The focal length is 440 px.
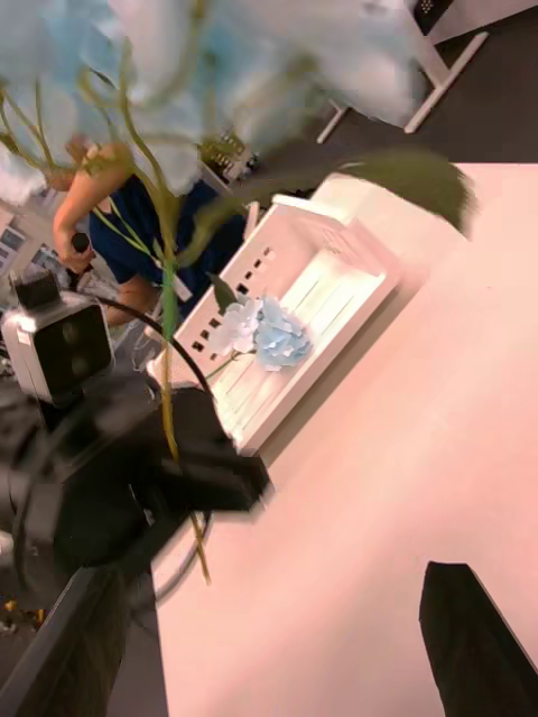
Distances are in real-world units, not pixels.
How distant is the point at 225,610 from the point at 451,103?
248.5cm

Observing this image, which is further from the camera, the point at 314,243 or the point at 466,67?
the point at 466,67

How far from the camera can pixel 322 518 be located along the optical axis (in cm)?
45.8

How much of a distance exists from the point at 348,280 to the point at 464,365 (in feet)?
0.822

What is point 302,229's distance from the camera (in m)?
0.718

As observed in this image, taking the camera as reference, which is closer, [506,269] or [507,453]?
[507,453]

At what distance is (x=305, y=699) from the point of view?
0.369 m

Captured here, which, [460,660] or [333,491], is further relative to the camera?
[333,491]

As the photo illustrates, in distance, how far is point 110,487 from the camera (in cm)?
20.3

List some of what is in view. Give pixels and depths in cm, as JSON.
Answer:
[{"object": "blue flower", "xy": [270, 332], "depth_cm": 58.4}]

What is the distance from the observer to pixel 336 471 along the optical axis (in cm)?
47.7

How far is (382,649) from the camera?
343 mm

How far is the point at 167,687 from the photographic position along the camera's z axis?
0.501m

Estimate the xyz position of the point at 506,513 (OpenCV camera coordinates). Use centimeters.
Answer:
(18.2, 11.5, 32.7)

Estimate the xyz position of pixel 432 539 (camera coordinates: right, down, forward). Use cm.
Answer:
(13.8, 14.7, 35.9)

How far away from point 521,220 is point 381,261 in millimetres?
149

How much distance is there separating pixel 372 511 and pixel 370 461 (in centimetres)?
5.3

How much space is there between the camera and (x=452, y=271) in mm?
502
